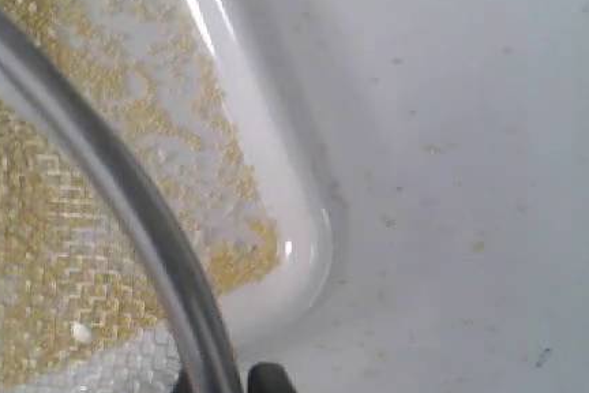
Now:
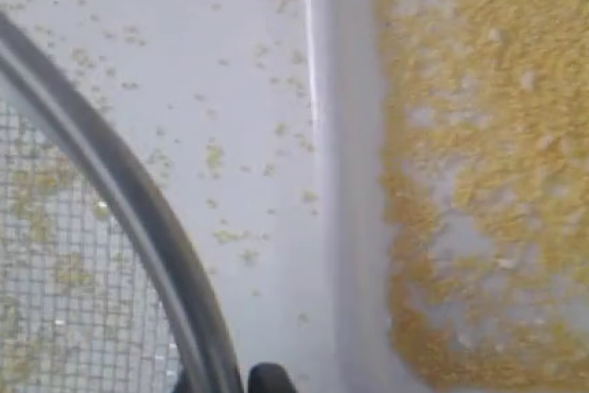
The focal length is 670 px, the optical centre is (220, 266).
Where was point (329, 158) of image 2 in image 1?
out of view
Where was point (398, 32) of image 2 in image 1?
out of view
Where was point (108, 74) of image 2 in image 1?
out of view
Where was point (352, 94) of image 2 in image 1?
out of view
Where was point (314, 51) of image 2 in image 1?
out of view
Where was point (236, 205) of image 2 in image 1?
out of view
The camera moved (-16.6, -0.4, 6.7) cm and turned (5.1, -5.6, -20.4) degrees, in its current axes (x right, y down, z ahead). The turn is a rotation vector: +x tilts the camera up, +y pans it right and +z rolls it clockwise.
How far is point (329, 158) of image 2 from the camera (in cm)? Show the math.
Same point in image 1: out of view, so can't triangulate
Depth by eye ~ 18.6 cm
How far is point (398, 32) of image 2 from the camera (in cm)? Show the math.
Same point in image 1: out of view, so can't triangulate
Depth by eye ~ 19.0 cm
